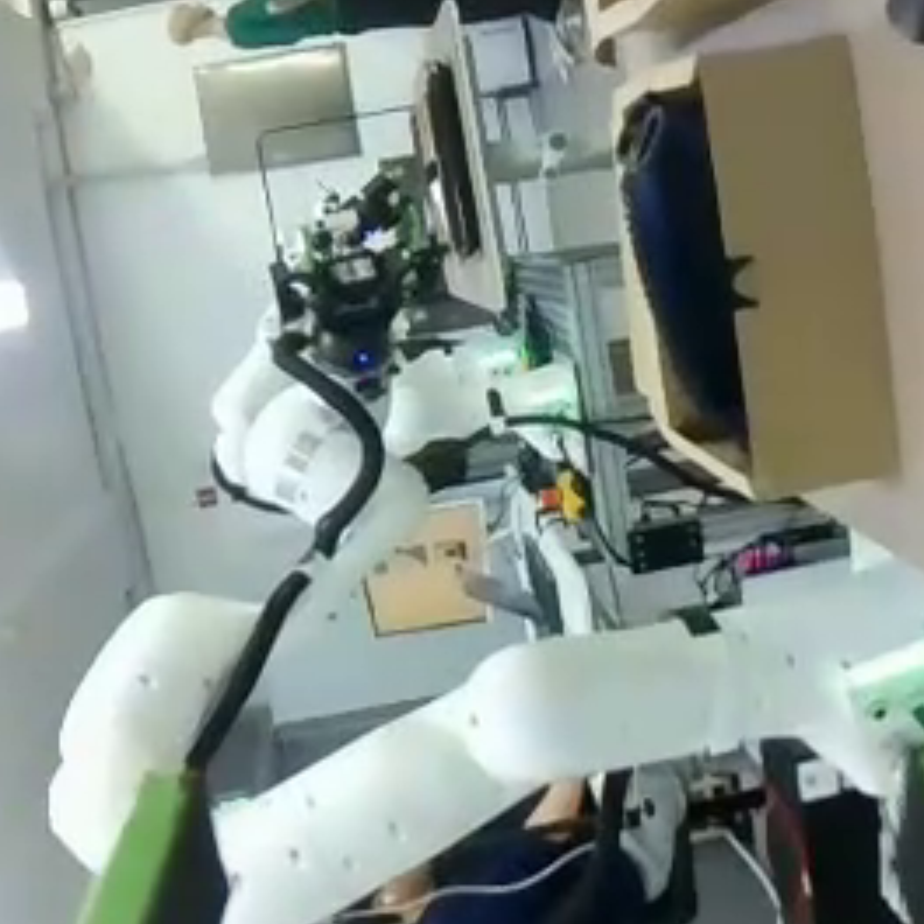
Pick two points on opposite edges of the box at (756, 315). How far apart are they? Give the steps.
Physical size ≈ 23.6 cm
Endpoints: (725, 54), (778, 496)
Apparent size = √((778 - 725)² + (496 - 54)²) = 445 px
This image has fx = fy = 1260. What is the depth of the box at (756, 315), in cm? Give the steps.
Distance = focal length × physical size / apparent size = 1260 × 23.6 / 445 = 66.8 cm
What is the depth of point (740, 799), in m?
3.307
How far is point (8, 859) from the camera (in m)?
3.766
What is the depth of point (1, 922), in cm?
358.0
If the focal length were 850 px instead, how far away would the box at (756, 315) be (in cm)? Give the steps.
Distance = focal length × physical size / apparent size = 850 × 23.6 / 445 = 45.1 cm
